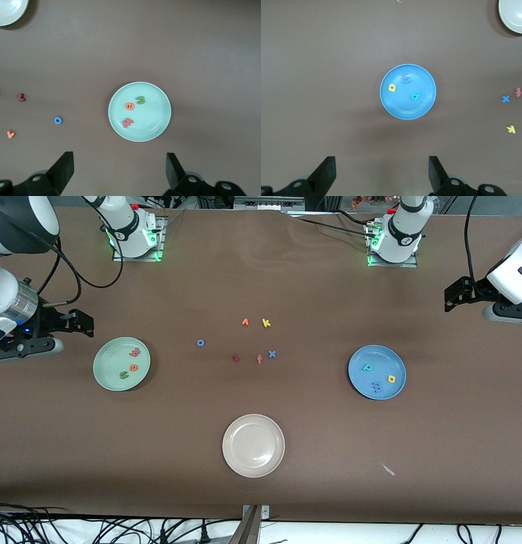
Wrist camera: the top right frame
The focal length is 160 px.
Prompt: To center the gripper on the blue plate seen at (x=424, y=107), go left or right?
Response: Right, as far as I can tell.

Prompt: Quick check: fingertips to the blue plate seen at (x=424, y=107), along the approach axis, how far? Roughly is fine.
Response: 41 cm.

